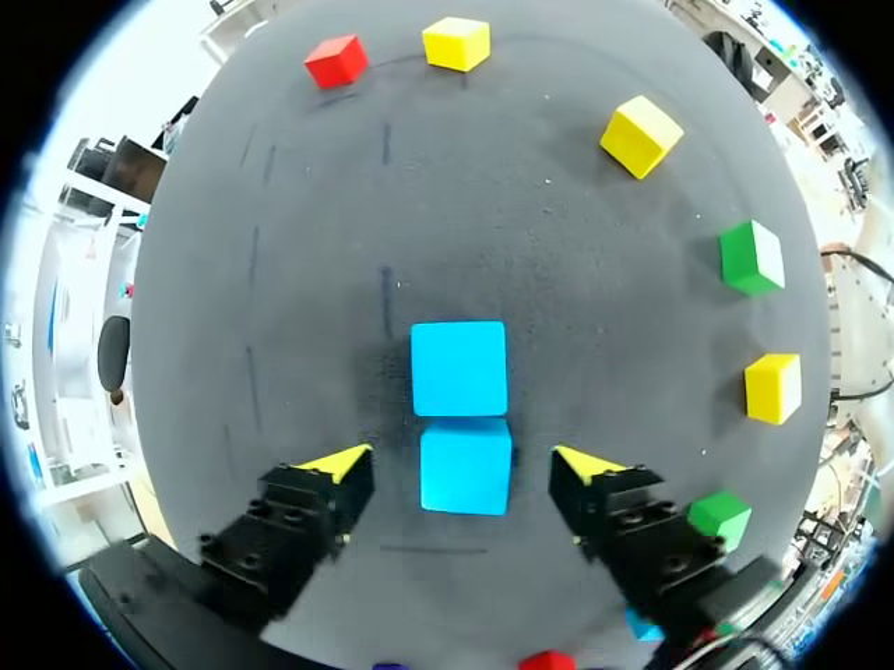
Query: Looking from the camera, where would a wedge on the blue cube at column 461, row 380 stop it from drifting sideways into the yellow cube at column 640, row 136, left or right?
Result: Right.
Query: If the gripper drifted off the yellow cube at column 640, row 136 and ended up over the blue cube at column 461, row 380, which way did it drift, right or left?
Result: Left.
